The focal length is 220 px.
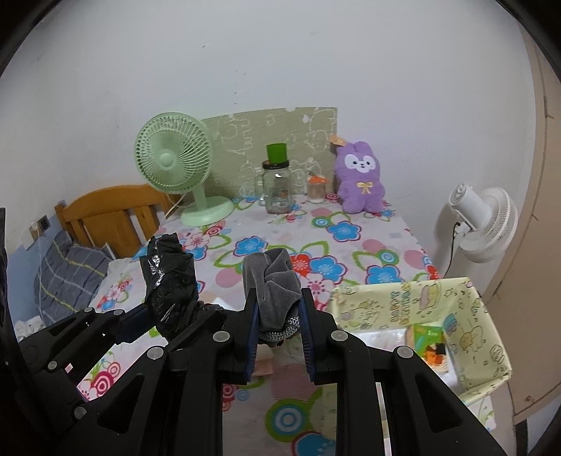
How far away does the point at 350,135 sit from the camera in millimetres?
581

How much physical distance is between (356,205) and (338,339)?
0.52 m

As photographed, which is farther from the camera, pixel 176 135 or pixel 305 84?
pixel 305 84

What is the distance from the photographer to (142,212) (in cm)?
74.8

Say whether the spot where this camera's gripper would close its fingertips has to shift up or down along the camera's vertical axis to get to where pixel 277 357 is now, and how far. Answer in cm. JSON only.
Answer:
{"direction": "down", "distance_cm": 11.8}

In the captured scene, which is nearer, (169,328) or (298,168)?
(169,328)

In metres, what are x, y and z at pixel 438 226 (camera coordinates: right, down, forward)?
(0.658, -0.058, 0.712)

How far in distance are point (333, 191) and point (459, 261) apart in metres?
0.81

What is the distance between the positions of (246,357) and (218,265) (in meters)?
0.38

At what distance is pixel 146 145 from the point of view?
1.348 feet

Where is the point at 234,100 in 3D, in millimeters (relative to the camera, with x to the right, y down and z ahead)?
(-134, -424, 544)

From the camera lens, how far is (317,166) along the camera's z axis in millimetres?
649

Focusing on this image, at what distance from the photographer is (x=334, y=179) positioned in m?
0.66

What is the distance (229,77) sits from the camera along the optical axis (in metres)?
0.50

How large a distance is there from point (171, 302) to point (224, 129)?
0.63m

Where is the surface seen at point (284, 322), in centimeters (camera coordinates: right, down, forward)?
(0.3, 4.4, 10.9)

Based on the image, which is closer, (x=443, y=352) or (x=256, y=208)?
(x=443, y=352)

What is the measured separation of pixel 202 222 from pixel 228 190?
0.19 meters

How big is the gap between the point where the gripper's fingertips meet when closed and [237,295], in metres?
0.25

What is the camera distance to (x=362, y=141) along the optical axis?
0.58 metres

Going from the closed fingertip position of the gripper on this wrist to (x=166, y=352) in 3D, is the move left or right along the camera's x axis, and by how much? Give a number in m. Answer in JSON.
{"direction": "left", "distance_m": 0.043}

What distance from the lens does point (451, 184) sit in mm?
608

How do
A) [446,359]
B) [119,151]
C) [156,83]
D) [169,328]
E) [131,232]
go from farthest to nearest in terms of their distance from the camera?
[131,232]
[119,151]
[156,83]
[446,359]
[169,328]

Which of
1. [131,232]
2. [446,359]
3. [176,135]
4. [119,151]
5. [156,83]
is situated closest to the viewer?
[446,359]

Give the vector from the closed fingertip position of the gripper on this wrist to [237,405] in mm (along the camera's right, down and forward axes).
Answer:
(-51, 162, 71)

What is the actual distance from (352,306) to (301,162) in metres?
0.53

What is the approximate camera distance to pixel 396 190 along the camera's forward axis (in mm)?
659
